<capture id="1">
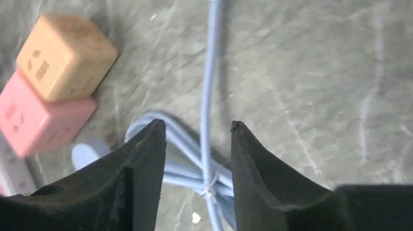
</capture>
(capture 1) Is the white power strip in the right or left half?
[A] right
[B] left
B
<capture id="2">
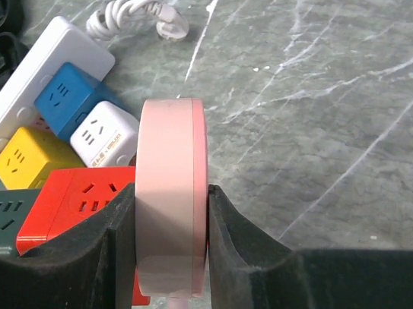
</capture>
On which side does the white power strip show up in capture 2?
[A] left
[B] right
A
